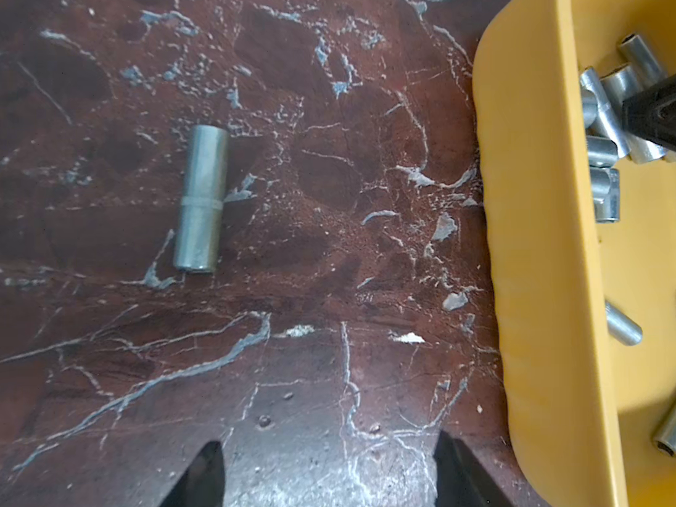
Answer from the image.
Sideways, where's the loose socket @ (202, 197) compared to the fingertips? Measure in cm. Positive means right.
-4.6
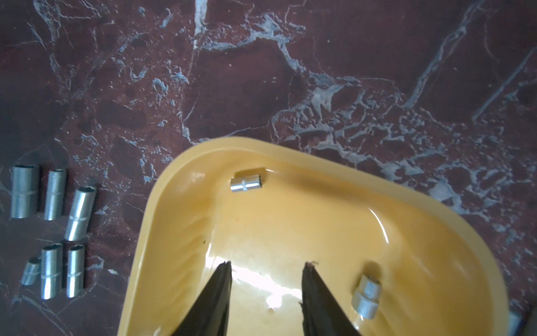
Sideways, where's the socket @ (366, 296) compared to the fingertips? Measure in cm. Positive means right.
7.1
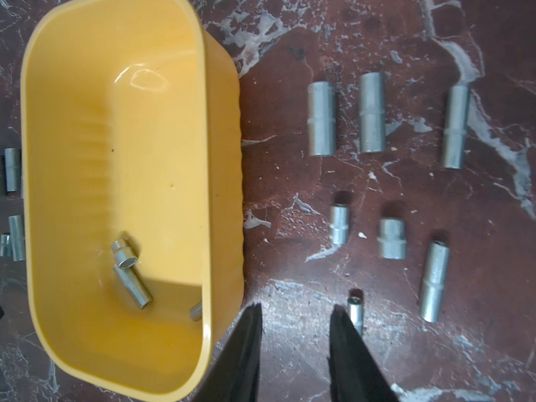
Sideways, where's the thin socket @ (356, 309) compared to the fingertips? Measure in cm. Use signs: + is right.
4.3
